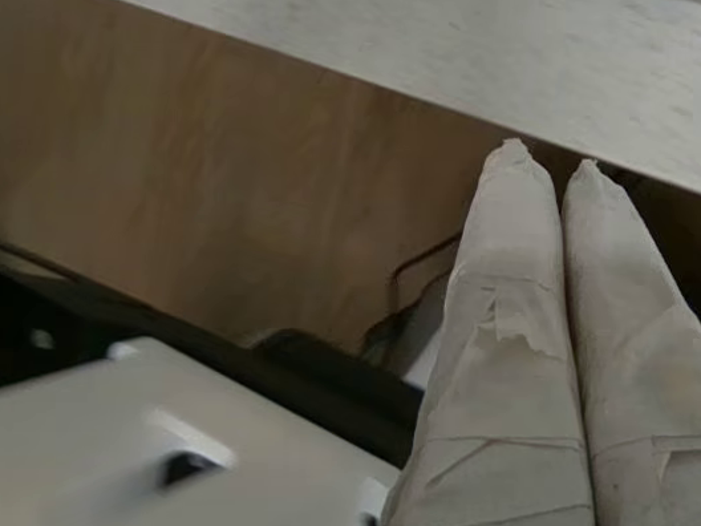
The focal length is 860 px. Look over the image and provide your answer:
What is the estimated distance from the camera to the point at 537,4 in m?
0.37

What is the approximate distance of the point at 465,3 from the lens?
39.3 centimetres

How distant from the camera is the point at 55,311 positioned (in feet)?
1.84

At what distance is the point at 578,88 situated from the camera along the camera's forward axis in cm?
36.6

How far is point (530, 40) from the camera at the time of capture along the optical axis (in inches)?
14.81

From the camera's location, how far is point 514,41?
14.99 inches

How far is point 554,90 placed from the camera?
0.37m

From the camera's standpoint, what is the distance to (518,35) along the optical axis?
379 mm

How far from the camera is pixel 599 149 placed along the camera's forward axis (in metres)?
0.36
